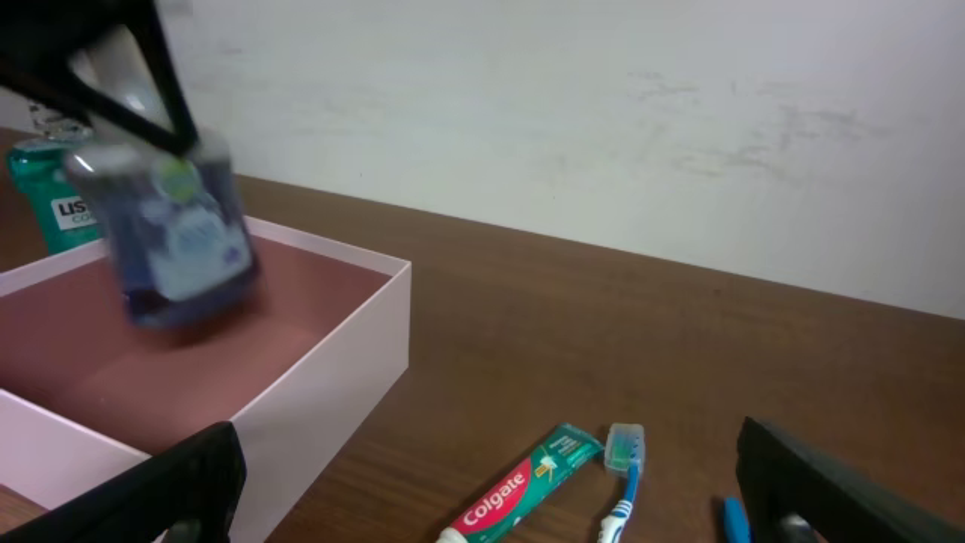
Prompt: To put a marker next to the toothpaste tube on the side nearest the teal mouthwash bottle at pixel (62, 211), should it go on the right or left of the toothpaste tube in the photo?
Response: left

Prompt: If you numbered the toothpaste tube and the teal mouthwash bottle at pixel (62, 211) from left to right, which would get number 1: the teal mouthwash bottle at pixel (62, 211) or the toothpaste tube?
Response: the teal mouthwash bottle

